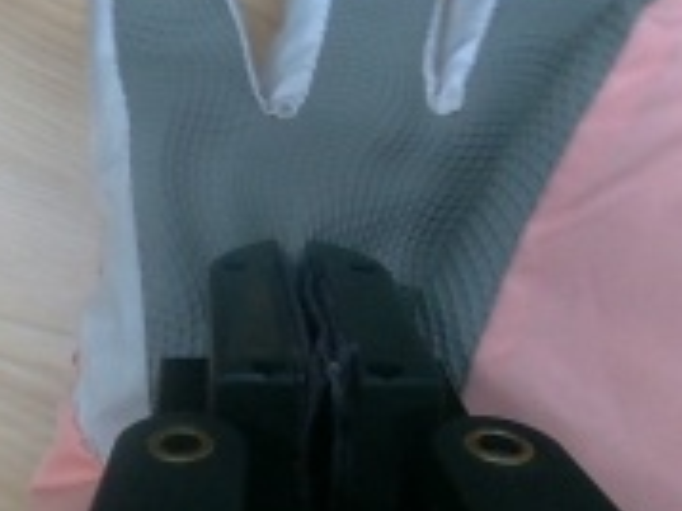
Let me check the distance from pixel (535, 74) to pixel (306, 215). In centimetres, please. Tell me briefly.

The actual distance between pixel (535, 74) and pixel (306, 215) is close to 4.8 centimetres.

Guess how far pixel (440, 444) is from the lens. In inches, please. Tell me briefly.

The range from the camera to pixel (440, 444) is 2.9 inches.

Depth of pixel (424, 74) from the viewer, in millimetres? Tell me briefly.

From the viewpoint of this photo, pixel (424, 74) is 152 millimetres away.

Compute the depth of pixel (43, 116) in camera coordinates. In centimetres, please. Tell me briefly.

From the viewpoint of this photo, pixel (43, 116) is 15.7 centimetres away.

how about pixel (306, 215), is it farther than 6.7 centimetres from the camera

Yes

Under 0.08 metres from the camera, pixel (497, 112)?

No

